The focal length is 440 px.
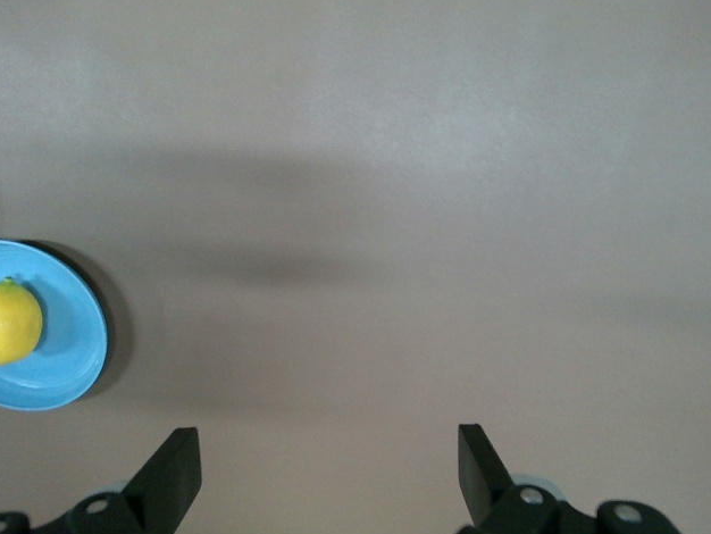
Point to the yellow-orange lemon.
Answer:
[14,322]

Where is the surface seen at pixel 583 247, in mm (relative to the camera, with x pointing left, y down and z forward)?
(-244, -21, 467)

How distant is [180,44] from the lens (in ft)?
1.388

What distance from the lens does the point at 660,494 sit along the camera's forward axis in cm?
54.9

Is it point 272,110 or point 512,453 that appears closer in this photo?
point 272,110

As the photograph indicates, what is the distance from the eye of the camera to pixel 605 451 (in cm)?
53.4

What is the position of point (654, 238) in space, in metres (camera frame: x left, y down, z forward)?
(-0.320, -0.031, 0.463)

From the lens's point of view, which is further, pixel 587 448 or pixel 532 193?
pixel 587 448

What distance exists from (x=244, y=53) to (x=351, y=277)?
247 millimetres

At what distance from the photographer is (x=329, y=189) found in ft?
1.497

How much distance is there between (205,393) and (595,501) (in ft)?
1.678

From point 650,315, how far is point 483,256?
8.07 inches

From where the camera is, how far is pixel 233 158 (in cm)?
45.0

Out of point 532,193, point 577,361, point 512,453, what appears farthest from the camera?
point 512,453

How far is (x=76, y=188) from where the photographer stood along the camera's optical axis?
0.460 meters

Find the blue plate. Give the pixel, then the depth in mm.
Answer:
(67, 360), 503 mm

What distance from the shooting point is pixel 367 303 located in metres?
0.488

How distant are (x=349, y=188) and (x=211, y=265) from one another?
0.563 ft

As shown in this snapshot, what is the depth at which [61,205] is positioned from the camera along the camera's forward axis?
46.5 centimetres
